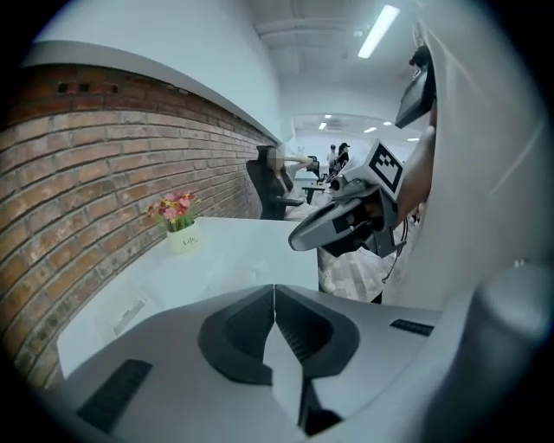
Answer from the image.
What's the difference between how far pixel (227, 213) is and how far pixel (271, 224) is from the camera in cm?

46.0

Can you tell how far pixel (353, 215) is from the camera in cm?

15.0

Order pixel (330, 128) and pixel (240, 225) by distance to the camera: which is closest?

pixel (240, 225)

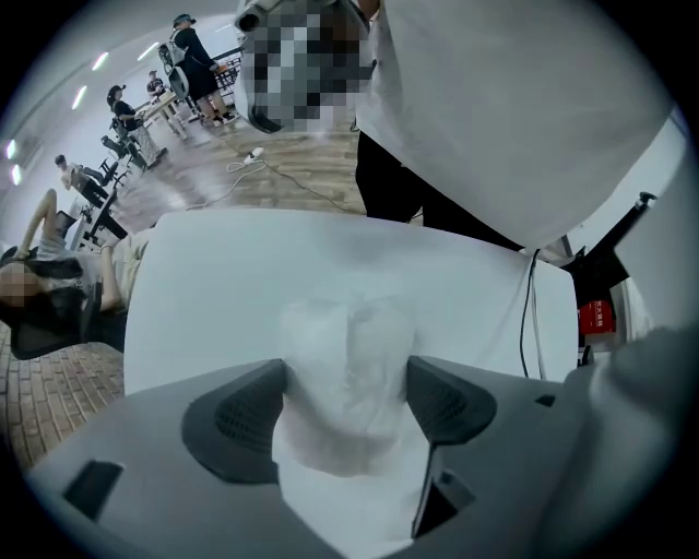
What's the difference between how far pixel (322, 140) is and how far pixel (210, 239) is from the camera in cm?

119.5

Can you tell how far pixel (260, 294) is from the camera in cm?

15.5

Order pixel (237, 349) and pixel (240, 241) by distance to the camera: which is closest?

pixel (237, 349)

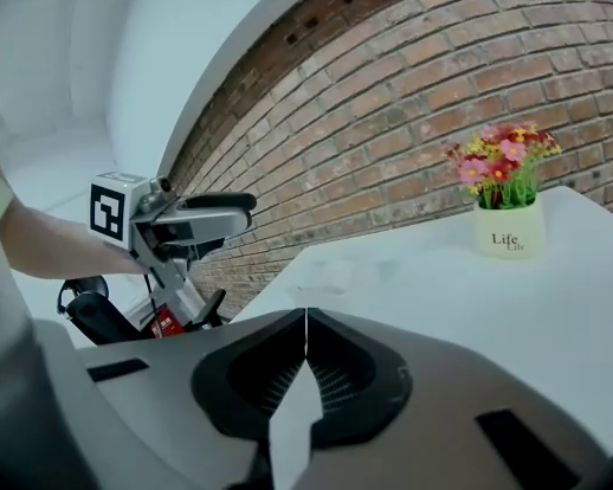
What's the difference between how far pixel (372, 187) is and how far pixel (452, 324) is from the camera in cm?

28.1

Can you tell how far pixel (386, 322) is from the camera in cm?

23.5

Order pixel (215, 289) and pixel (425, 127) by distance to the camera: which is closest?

pixel (425, 127)

